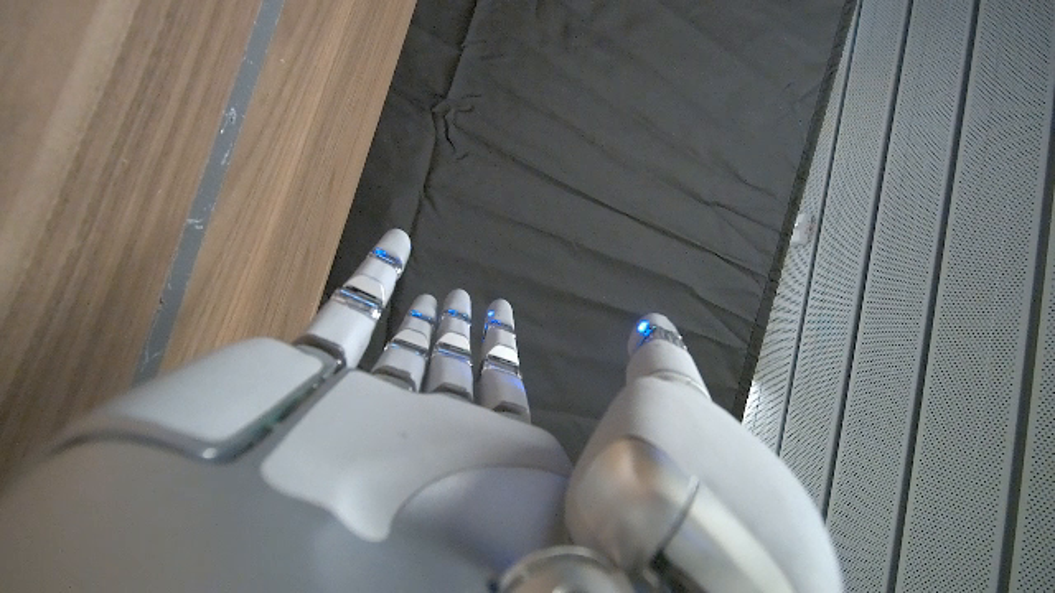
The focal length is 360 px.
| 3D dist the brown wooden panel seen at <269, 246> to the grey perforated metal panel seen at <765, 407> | 1759 mm |
